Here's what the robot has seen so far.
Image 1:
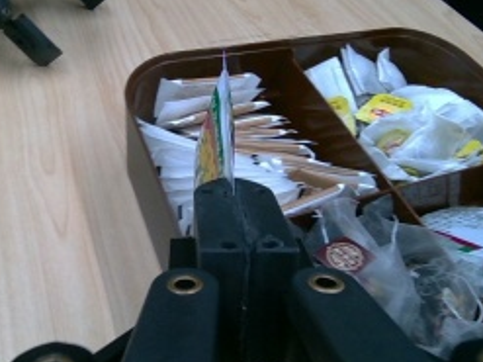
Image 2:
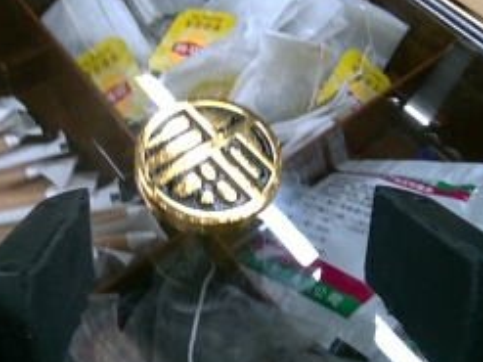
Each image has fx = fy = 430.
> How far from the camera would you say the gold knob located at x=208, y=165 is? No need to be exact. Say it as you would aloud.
nine centimetres
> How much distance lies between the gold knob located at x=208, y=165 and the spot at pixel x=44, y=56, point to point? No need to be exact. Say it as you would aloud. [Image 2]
twelve centimetres
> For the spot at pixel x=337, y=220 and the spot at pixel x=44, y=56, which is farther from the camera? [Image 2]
the spot at pixel x=44, y=56
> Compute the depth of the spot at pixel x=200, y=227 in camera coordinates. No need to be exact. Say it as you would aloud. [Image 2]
nine centimetres
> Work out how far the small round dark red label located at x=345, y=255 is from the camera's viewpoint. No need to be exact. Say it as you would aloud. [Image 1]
twenty centimetres
